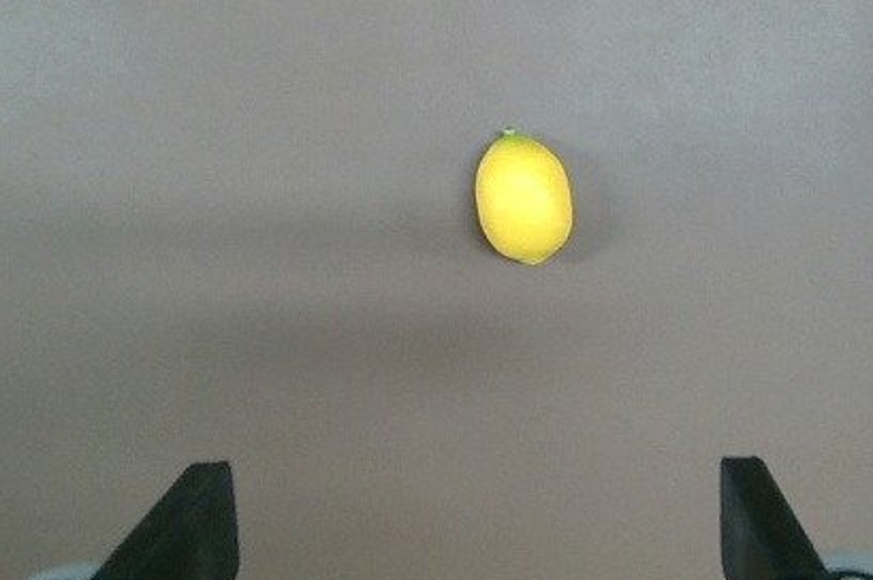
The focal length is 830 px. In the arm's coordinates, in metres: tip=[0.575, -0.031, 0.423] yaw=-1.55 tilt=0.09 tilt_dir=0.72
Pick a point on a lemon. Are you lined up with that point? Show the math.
Lemon: pixel (521, 178)
Spot straight below the gripper: (546, 236)
Offset right in the picture ≈ -0.015 m
Offset up in the picture ≈ 0.037 m
Picture right, in the arm's axes = (cos(yaw), sin(yaw)) = (cos(-1.55), sin(-1.55)) = (0.021, -1.000)
Picture up, in the arm's axes = (-sin(yaw), cos(yaw)) = (1.000, 0.021)
Move = offset right · picture right + offset up · picture up = -0.015 · (0.021, -1.000) + 0.037 · (1.000, 0.021) = (0.037, 0.016) m
New position = tip + move = (0.575, -0.031) + (0.037, 0.016) = (0.612, -0.015) m
Distance to move = √(0.037² + 0.016²) = 0.040 m
Lined up (within 0.02 m)? 0.040 ≥ 0.02, so no
